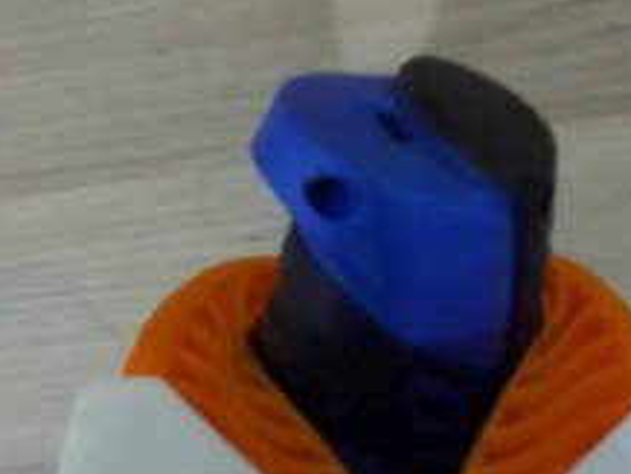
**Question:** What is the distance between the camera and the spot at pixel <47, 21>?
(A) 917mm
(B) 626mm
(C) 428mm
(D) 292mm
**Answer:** D

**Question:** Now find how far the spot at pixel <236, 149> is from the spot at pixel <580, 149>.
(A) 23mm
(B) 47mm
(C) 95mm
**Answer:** C

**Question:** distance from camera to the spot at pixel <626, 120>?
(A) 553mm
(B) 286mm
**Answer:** B

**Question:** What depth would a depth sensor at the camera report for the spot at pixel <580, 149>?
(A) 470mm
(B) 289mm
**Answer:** B

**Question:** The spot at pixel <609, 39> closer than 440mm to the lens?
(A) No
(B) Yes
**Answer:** B

